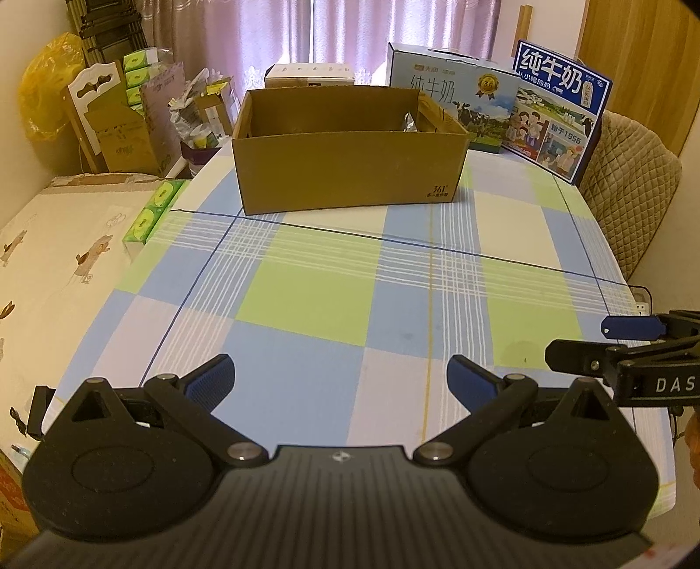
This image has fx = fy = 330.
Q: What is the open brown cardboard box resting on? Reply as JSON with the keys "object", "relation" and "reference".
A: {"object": "open brown cardboard box", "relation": "on", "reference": "table with a checked cover"}
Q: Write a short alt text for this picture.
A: A black gripper faces a table with a checked cover and boxes at its far end.
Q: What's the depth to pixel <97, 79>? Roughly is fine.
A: 96 centimeters
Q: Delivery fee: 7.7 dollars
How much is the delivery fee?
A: 7.7 dollars
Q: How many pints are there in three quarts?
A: 6 pints
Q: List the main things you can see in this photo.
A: Table, cardboard boxes, milk cartons, chair, curtains, yellow bag, black gripper
